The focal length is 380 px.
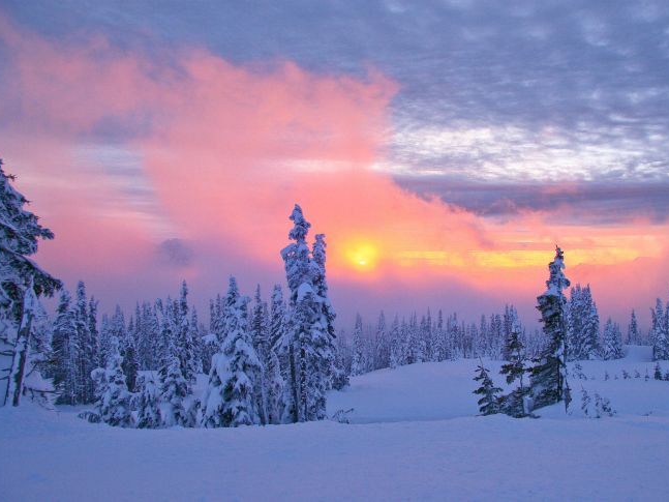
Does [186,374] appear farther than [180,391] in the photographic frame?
Yes

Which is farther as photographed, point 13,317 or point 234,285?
point 234,285

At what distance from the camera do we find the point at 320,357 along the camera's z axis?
88.8 feet

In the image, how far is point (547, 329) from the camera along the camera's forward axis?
25.0 meters

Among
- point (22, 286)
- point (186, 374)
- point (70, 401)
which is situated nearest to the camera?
point (22, 286)

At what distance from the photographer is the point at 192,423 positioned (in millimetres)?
29111

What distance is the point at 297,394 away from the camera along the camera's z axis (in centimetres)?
2696

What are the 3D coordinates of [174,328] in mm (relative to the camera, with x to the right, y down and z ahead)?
(-15415, 7473, 37137)

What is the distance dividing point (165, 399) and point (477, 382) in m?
46.5

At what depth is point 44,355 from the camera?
20.0m

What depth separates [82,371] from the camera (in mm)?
62693

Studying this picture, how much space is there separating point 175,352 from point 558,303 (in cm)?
3187

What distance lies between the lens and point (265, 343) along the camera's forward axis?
37122mm

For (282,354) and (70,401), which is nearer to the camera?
(282,354)

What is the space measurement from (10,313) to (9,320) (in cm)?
42

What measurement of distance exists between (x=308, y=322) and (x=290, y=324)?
1.31 metres

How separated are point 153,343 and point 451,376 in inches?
2370

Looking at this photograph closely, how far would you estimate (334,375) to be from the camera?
2808cm

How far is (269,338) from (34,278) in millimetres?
28491

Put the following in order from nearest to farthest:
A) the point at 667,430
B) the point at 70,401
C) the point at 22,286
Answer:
the point at 667,430 → the point at 22,286 → the point at 70,401

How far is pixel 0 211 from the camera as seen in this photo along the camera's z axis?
63.8 feet

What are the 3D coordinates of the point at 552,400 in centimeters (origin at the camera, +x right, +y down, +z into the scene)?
(1495, 1022, 2558)

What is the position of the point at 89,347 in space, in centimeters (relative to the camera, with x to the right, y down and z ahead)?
(-4008, 1575, 6361)
